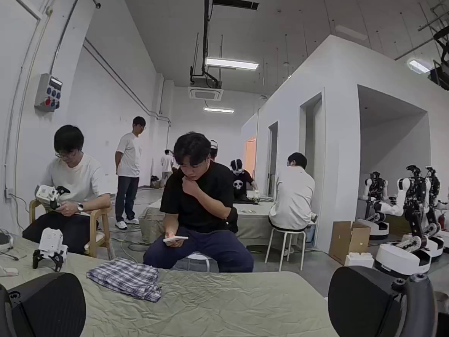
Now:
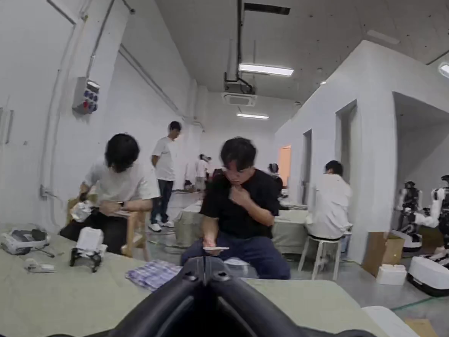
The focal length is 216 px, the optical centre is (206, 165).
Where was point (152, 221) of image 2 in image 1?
[118, 218]
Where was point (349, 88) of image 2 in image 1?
[314, 82]
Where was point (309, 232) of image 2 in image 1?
[273, 223]
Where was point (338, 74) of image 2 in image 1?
[303, 69]
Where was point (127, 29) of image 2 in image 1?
[92, 23]
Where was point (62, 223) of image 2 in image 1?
[25, 226]
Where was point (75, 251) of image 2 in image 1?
[37, 252]
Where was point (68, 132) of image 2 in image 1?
[30, 131]
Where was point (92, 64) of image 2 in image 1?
[56, 60]
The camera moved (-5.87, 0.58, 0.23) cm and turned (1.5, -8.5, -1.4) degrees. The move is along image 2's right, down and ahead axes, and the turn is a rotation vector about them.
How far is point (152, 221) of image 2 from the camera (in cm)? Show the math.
Same point in image 1: (118, 218)
Lens distortion: too large to triangulate
Estimated depth: about 325.9 cm
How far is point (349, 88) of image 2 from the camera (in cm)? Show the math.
Same point in image 1: (314, 82)
Lens distortion: too large to triangulate
Estimated depth: about 285.2 cm
